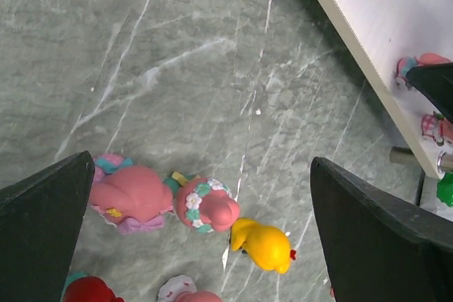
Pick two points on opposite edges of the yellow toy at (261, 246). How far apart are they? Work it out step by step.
Physical span ≈ 3.3 cm
Endpoints: (253, 259), (274, 226)
Span in pixels = √((274 − 253)² + (259 − 226)²) = 39 px
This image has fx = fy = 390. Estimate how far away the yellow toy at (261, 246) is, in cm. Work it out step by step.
Depth = focal length × physical span ÷ span in pixels = 390 × 3.3 ÷ 39 = 33.0 cm
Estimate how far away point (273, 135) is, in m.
0.391
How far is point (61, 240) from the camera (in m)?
0.122
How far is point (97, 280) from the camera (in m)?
0.251
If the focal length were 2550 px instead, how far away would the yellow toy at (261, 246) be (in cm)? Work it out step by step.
Depth = focal length × physical span ÷ span in pixels = 2550 × 3.3 ÷ 39 = 215.8 cm
